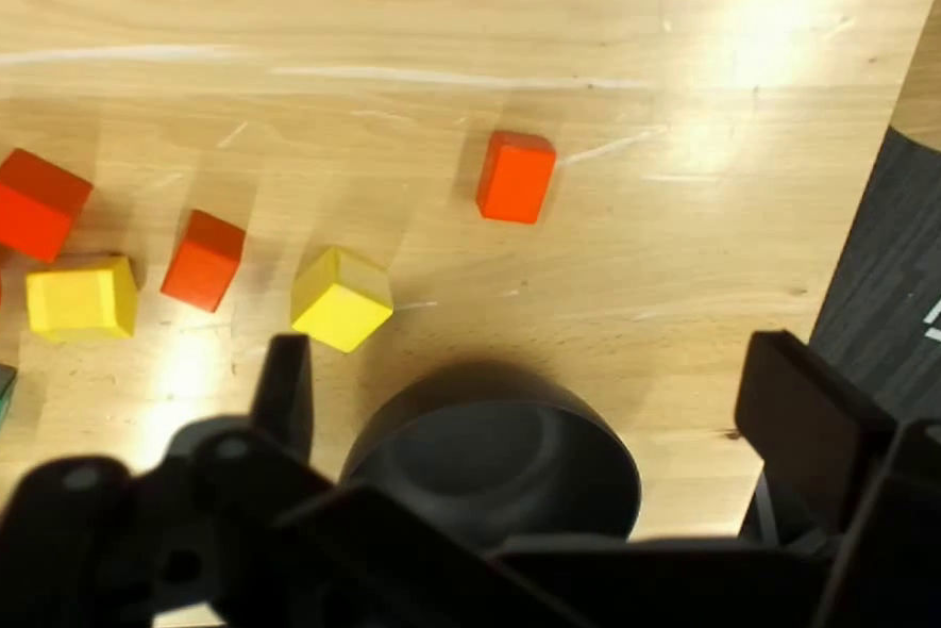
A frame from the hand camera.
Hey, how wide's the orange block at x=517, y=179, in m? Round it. Approximately 0.03 m.
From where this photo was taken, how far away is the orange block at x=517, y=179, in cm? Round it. It's roughly 36 cm from the lens.
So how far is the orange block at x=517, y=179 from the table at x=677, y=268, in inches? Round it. Approximately 5 in.
